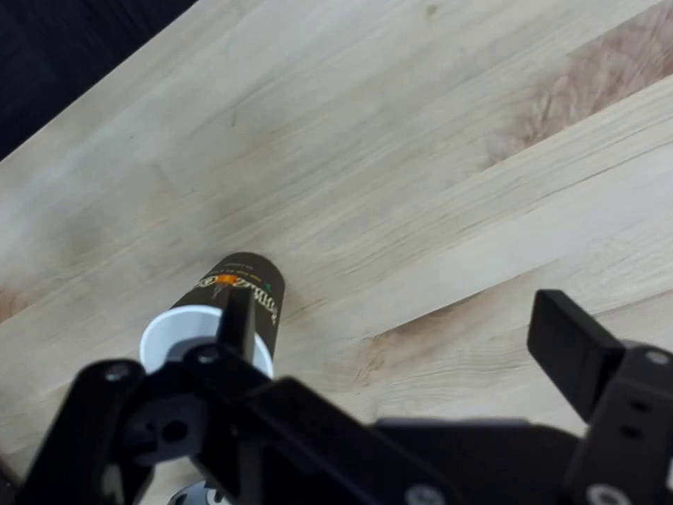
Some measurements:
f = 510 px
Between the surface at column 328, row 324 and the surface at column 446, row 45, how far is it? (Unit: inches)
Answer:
Straight line: 8.9 inches.
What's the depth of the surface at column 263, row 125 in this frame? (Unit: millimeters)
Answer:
Its depth is about 364 millimeters.
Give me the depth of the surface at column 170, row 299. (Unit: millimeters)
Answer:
436 millimeters or so.
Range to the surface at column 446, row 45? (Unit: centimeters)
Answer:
Depth: 33.1 centimeters.
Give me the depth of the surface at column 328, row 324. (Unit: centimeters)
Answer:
Its depth is about 42.9 centimeters.
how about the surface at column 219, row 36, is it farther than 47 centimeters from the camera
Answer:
Nope
